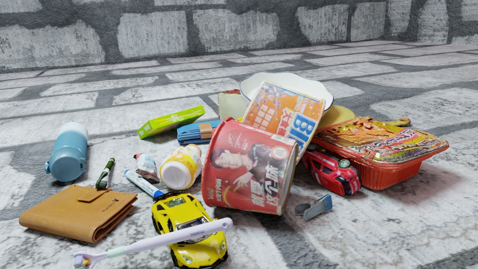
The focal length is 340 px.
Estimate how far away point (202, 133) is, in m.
0.802
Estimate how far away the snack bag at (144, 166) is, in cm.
64.8
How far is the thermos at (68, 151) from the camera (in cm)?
70.6
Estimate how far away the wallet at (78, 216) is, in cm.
50.9
